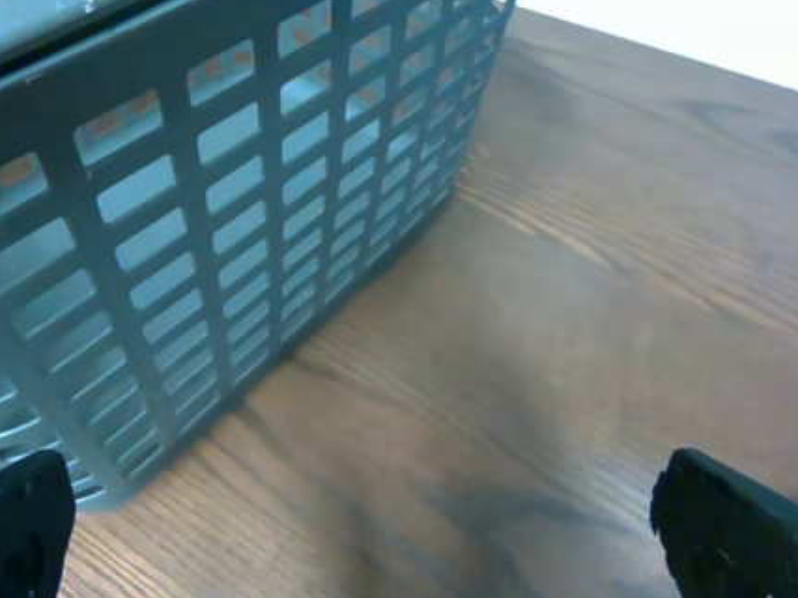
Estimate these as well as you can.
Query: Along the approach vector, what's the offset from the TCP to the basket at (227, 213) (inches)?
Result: 5.4 in
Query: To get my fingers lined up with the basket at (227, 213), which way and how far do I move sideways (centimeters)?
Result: Left 4.8 cm
